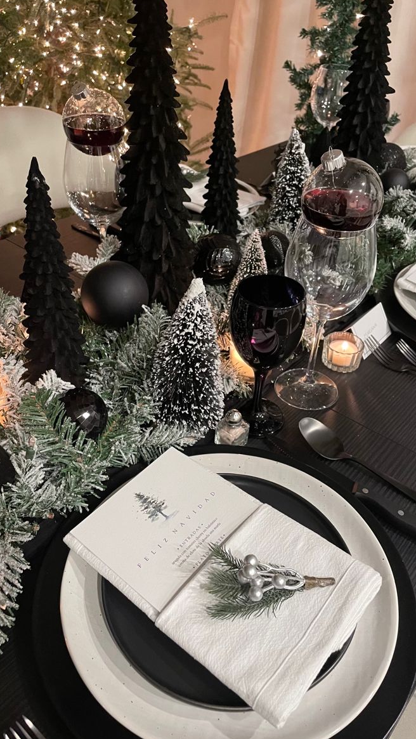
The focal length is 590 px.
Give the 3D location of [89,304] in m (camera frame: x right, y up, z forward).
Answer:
(-0.15, 0.08, 0.74)

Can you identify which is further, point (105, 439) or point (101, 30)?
point (101, 30)

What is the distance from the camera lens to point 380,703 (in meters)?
0.42

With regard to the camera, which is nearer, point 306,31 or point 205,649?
point 205,649

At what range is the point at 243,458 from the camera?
0.60m

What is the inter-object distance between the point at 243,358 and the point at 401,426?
0.22 m

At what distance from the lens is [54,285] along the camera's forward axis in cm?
63

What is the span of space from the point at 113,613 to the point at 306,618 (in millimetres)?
149

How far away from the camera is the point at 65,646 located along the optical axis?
0.45 m

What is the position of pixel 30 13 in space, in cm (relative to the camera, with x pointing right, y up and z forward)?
(-59, 119, 198)

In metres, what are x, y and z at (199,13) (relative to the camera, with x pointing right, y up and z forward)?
(-0.04, 1.70, 2.81)

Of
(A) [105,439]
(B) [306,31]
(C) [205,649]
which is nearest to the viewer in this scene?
(C) [205,649]

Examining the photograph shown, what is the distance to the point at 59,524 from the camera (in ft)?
1.81

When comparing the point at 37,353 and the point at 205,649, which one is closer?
the point at 205,649

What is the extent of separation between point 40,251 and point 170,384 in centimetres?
19

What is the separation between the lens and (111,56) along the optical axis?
2.17 m

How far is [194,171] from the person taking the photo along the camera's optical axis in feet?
3.98

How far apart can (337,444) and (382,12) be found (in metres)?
0.77

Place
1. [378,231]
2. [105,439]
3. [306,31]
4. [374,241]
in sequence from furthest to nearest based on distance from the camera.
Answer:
[306,31] > [378,231] > [374,241] > [105,439]

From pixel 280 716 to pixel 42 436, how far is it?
12.7 inches

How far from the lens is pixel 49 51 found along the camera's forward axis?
2.11m

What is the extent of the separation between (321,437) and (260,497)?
140 mm

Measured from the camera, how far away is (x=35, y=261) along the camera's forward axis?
610 mm
